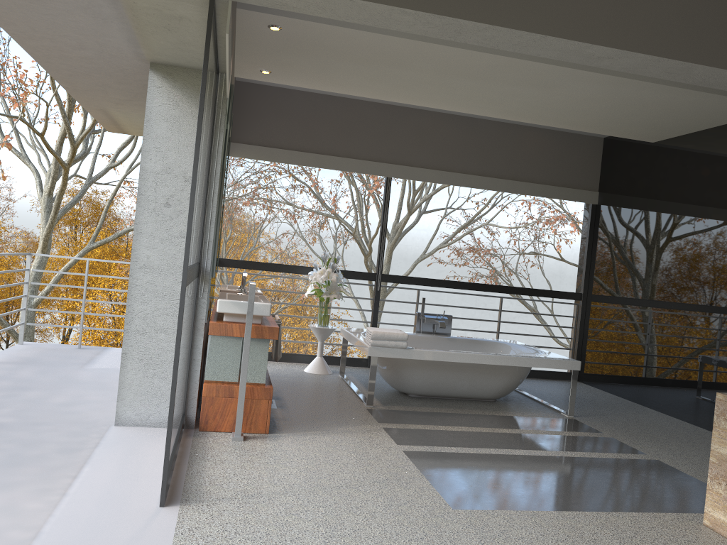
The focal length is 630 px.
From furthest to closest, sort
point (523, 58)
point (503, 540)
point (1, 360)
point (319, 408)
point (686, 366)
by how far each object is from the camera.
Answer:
1. point (686, 366)
2. point (1, 360)
3. point (319, 408)
4. point (523, 58)
5. point (503, 540)

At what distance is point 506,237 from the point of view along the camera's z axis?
936cm

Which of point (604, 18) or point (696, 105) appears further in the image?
point (696, 105)

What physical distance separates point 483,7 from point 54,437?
129 inches

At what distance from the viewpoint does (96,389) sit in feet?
16.0

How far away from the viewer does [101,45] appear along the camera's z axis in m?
3.72

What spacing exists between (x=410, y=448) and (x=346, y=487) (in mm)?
920

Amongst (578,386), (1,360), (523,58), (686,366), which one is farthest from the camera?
(578,386)

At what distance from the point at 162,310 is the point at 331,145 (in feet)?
11.5

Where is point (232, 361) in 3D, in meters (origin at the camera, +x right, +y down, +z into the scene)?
(-0.86, 0.63, 4.14)

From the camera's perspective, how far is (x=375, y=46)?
465 cm

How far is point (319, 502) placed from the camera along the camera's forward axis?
10.1 feet

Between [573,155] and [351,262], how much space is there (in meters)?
3.17

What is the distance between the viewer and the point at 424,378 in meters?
5.61

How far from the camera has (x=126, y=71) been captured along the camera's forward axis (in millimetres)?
4246

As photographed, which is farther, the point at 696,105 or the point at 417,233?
the point at 417,233

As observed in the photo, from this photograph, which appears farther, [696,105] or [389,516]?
[696,105]

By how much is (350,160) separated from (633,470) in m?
4.28

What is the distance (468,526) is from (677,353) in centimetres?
406

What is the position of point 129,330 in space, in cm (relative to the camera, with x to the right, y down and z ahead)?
(-148, 41, 399)

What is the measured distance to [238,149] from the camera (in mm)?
6770

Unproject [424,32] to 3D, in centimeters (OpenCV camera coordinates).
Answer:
(29, -112, 301)

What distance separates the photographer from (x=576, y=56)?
3129 mm
